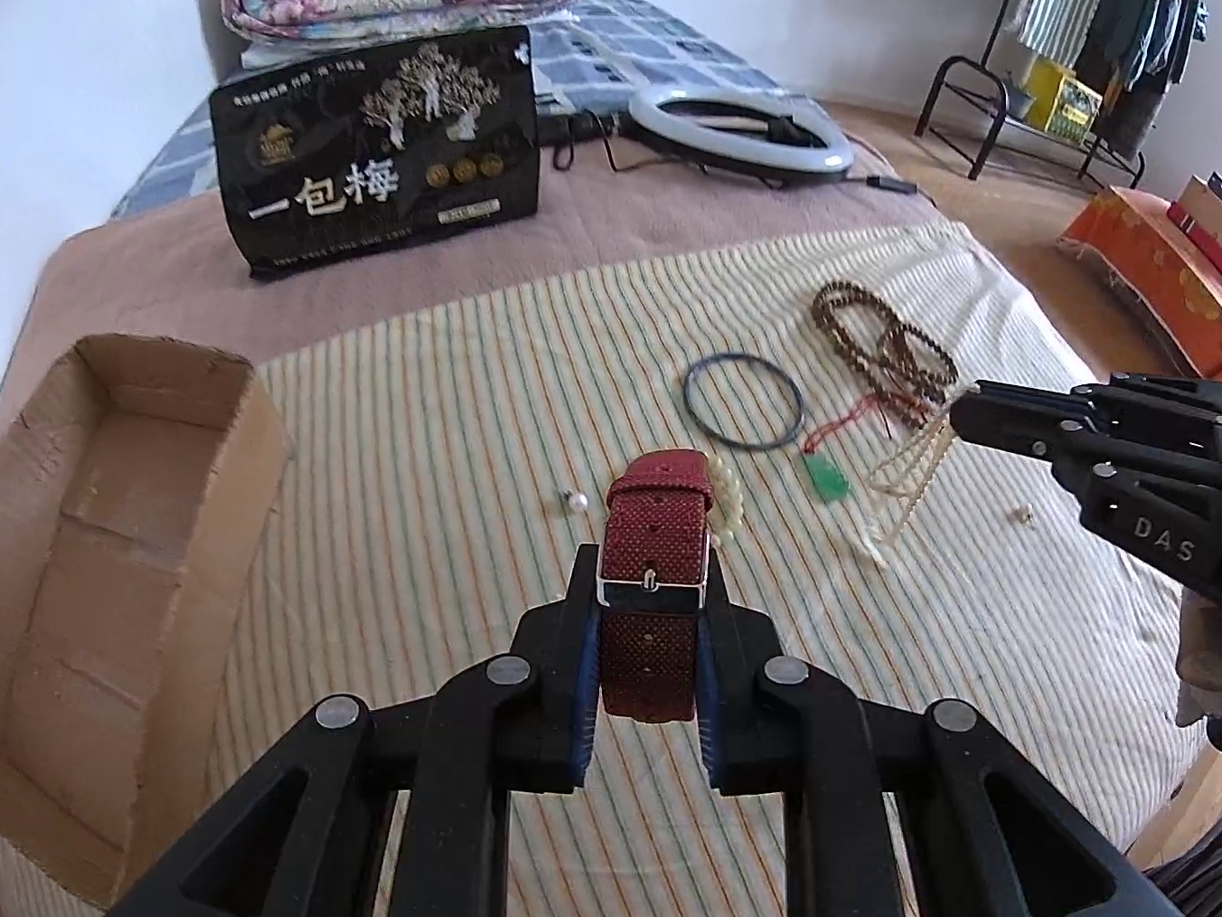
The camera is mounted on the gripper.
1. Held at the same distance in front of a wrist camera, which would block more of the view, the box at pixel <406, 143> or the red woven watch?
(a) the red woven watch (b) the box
b
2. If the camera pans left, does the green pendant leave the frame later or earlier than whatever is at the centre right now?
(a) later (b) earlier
b
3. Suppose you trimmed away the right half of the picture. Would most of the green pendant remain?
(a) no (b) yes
a
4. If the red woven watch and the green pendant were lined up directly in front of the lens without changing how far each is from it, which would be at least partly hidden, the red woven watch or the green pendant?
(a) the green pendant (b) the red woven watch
a
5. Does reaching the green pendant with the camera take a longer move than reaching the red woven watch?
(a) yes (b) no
a
